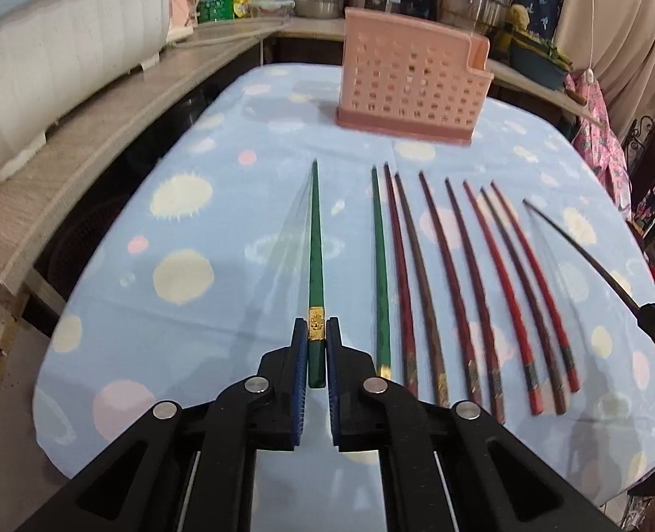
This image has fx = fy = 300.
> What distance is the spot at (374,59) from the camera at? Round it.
Estimated at 27 centimeters.
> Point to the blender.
There isn't a blender in this view.
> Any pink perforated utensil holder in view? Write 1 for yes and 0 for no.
1
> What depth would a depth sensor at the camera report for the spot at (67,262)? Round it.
The depth is 41 centimeters.
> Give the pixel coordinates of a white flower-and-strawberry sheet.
I don't see a white flower-and-strawberry sheet.
